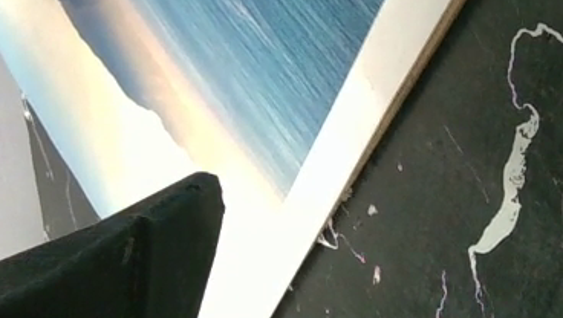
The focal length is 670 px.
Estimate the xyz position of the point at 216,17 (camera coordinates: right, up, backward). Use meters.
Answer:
(-0.022, 0.049, -0.238)

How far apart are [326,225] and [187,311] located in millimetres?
99

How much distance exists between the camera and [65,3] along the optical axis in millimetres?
345

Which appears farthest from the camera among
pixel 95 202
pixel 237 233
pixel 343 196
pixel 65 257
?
pixel 95 202

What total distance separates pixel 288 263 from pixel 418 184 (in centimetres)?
8.3

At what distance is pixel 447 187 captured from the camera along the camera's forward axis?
177mm

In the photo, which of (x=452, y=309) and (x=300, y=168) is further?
(x=300, y=168)

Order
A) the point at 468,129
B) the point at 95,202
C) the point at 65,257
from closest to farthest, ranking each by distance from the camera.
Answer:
the point at 65,257 < the point at 468,129 < the point at 95,202

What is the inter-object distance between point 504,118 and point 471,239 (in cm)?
3.9

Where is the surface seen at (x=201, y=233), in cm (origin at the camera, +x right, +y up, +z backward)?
(-1.5, -1.5, -14.3)

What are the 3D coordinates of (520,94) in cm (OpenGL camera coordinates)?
(5.5, 1.5, -14.7)

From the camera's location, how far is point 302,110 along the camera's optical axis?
0.21 meters

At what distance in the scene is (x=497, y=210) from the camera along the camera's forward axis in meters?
0.17

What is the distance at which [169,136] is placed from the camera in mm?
299

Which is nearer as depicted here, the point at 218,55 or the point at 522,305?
the point at 522,305

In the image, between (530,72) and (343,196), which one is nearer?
(530,72)

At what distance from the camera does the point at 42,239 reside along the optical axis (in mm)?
590

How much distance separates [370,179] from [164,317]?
0.09 meters

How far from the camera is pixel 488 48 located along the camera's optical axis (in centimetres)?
15.0

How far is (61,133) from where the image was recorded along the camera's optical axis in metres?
0.41

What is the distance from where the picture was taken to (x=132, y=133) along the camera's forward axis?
331 millimetres

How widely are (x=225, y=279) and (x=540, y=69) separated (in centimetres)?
19.2

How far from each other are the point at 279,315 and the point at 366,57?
13.5cm
